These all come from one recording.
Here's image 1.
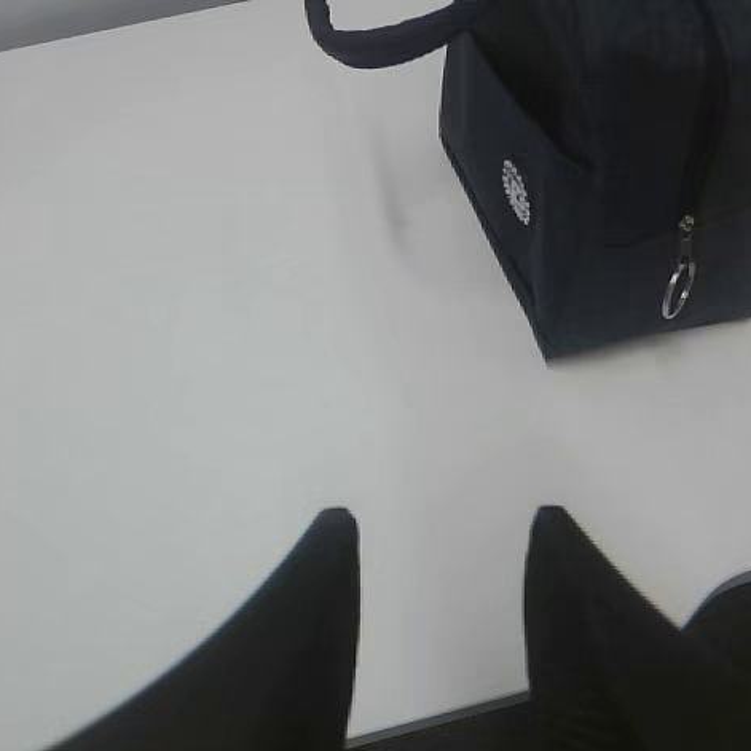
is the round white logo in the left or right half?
right
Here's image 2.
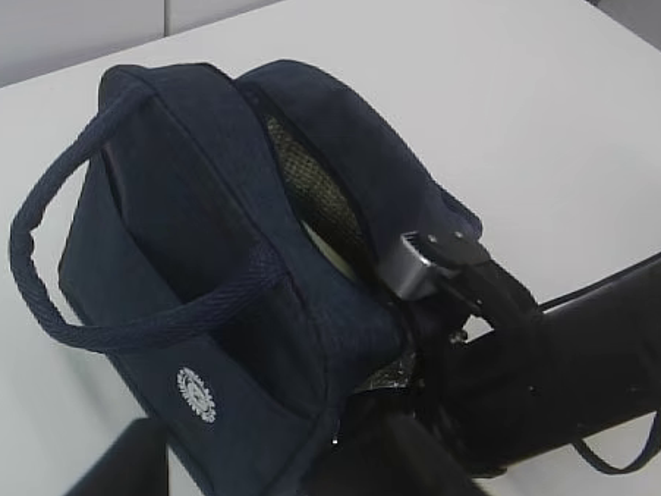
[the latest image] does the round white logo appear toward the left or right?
left
